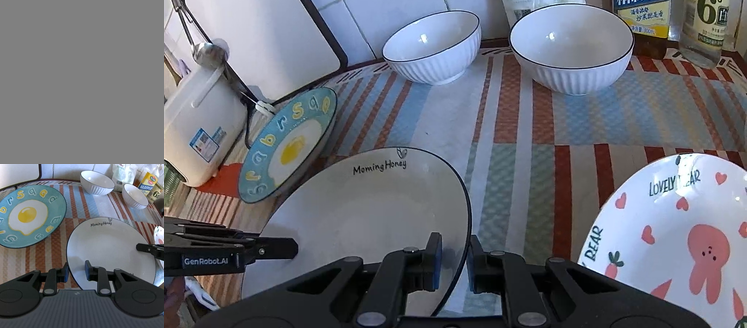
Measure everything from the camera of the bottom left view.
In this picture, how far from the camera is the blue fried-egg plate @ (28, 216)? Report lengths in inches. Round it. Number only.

8

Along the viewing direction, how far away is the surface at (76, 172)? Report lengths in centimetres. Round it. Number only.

27

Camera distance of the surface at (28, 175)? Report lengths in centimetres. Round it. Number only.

20

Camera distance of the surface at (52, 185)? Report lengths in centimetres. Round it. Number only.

26

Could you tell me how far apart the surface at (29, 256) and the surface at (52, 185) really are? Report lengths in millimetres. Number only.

246

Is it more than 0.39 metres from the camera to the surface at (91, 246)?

no

